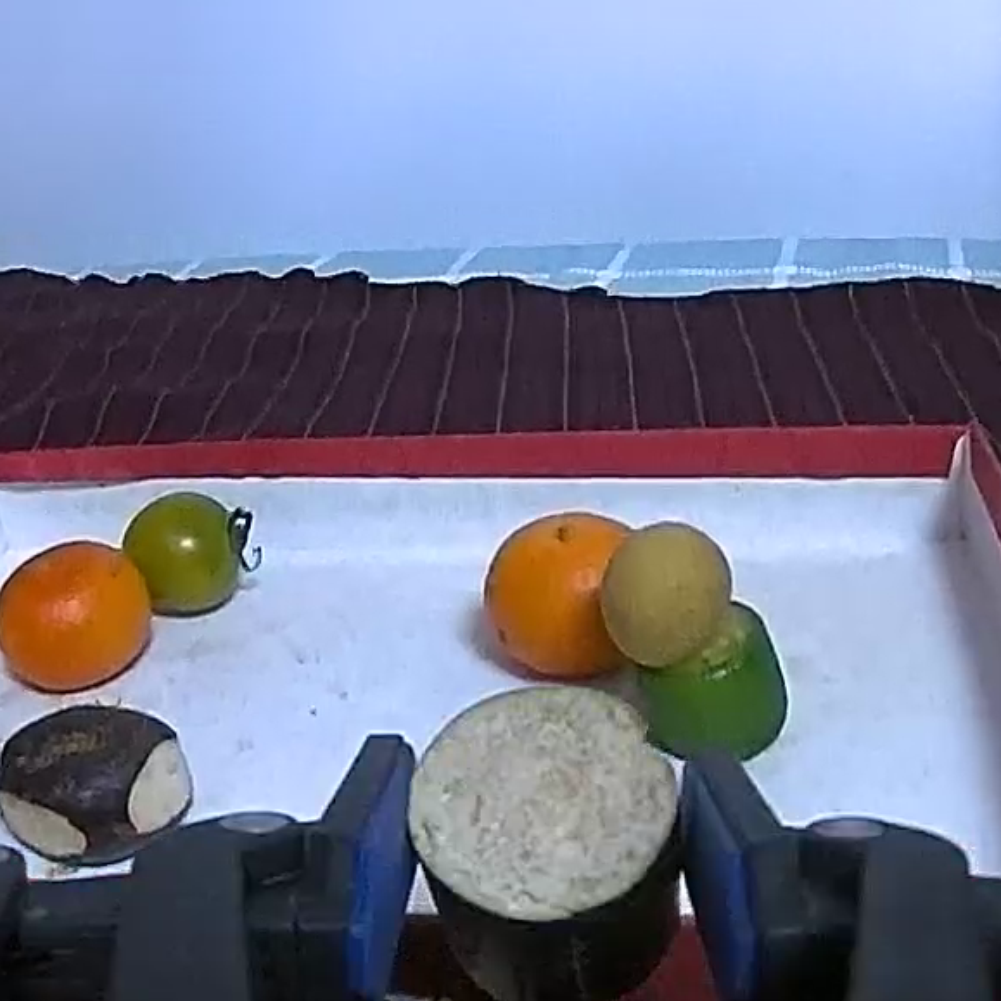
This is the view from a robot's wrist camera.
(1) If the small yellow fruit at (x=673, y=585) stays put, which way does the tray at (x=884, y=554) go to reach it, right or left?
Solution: Left
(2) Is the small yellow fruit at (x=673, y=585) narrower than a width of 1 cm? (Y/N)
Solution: N
